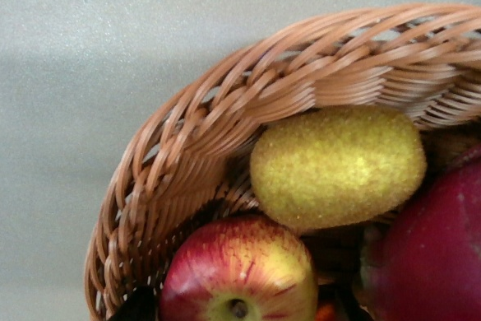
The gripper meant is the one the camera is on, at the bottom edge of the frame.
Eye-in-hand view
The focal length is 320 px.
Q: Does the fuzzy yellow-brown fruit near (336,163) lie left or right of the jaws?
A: Right
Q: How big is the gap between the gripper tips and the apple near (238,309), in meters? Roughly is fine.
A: About 0.04 m
